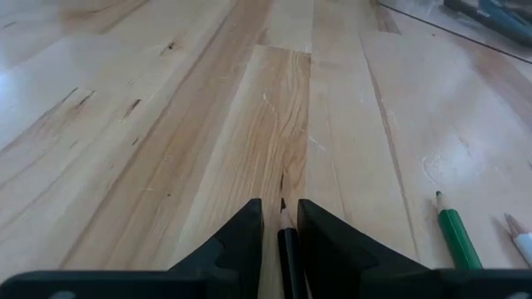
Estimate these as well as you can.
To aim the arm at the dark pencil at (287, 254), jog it 0.3 cm to the right and 0.9 cm down.
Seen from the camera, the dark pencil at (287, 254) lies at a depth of 10.1 cm.
